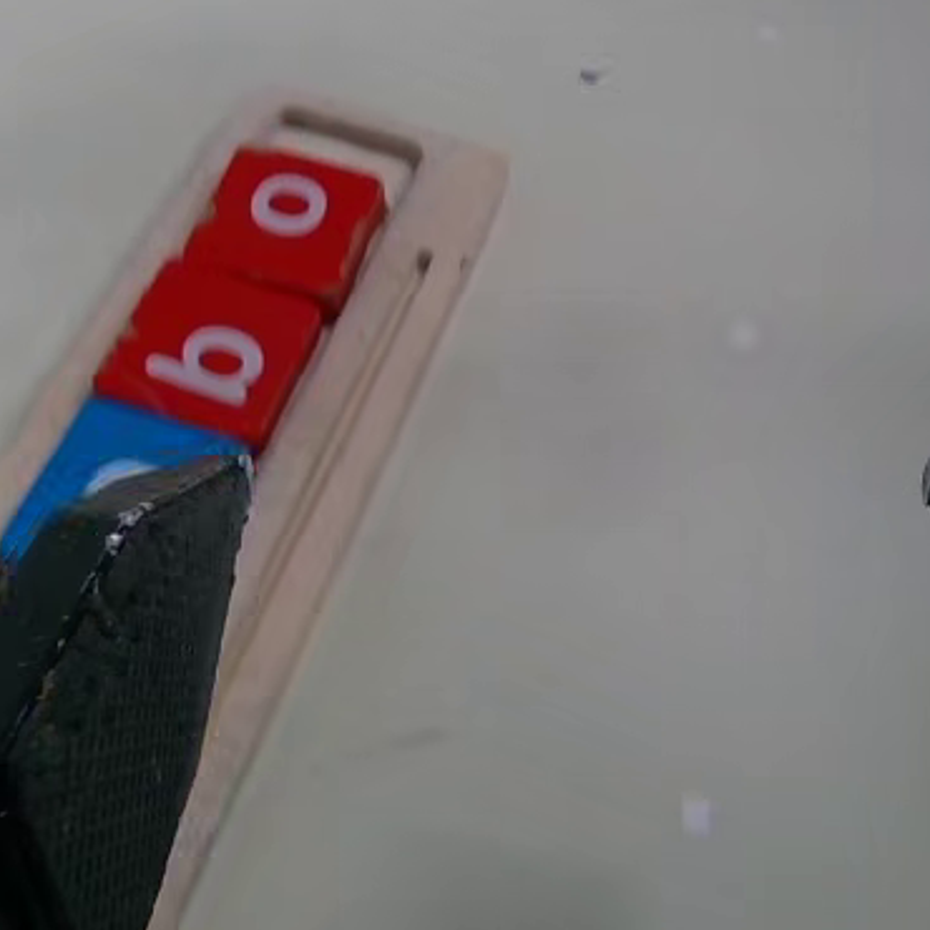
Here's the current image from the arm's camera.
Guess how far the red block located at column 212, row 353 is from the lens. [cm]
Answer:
17.6 cm
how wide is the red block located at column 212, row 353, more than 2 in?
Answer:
nope
